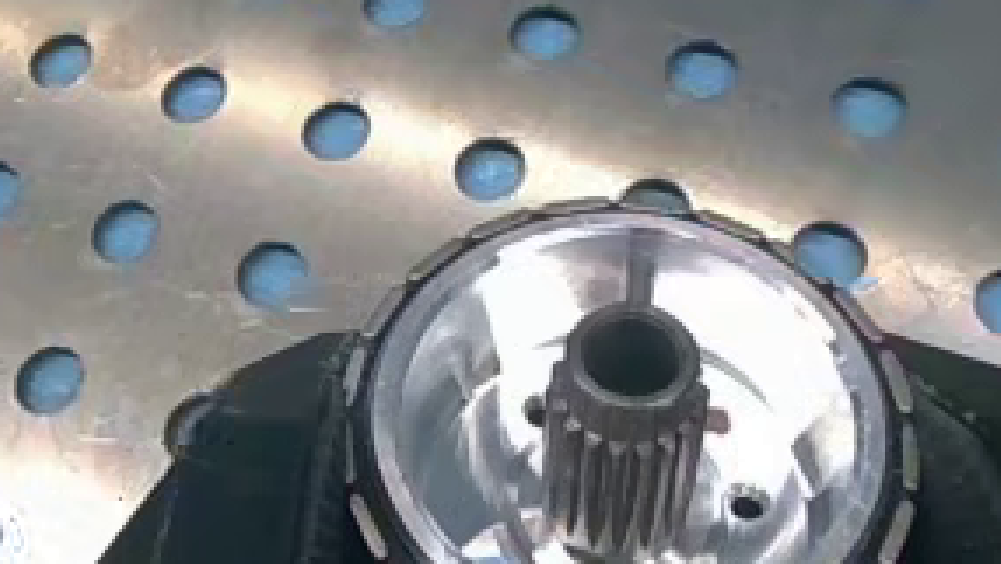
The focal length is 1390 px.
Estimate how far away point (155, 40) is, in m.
0.142
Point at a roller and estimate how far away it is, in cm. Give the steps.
Pixel: (624, 495)
Endpoints: (355, 518), (904, 518)
Size in the image = 904 - 355 = 549 px
True size ≈ 3.3 cm
Depth = focal length * true size / size in the image = 1390 * 3.3 / 549 = 8.4 cm
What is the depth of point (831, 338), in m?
0.086
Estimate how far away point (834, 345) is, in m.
0.086
